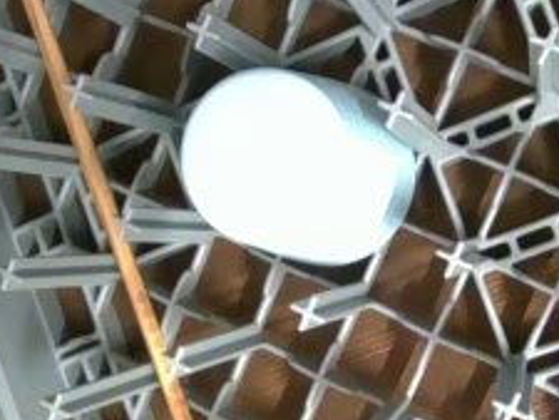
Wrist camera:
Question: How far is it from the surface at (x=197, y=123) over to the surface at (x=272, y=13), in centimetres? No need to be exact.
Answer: Around 12 centimetres.

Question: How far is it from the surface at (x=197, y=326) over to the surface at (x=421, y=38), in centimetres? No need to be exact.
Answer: Around 17 centimetres.

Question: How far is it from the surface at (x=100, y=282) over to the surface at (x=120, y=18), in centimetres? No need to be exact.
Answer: Around 12 centimetres.

